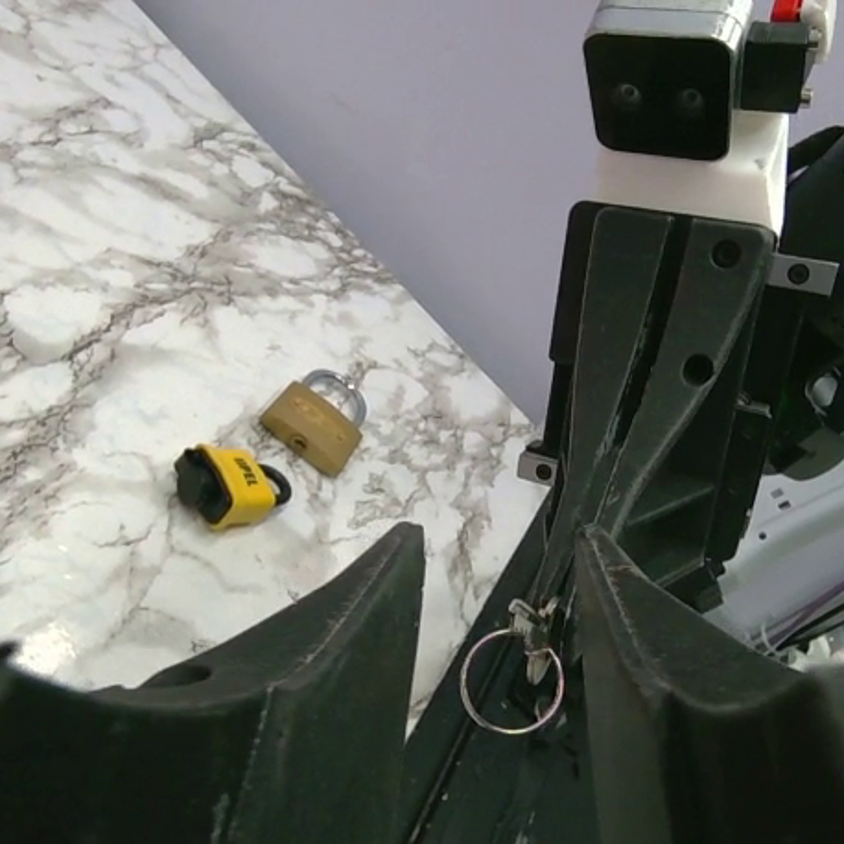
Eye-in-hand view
If a hand at the photo's centre reaches for the yellow lock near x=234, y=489, does it go right or left?
left
Was the camera aimed too far right to have the yellow lock centred?
yes
